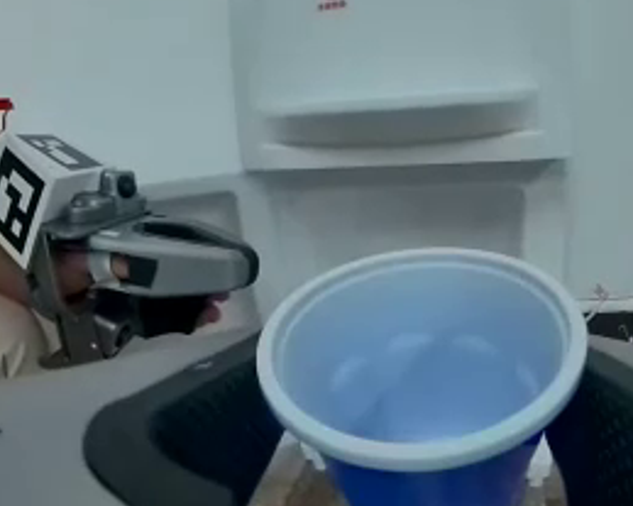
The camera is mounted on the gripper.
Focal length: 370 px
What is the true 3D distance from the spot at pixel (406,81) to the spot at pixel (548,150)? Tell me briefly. Around 5.4 in.
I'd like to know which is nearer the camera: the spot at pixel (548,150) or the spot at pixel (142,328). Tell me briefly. The nearer one is the spot at pixel (548,150).
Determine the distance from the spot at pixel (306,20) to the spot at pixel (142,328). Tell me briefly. They're about 11.6 in apart.
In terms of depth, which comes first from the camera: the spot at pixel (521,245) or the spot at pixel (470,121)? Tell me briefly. The spot at pixel (470,121), I think.
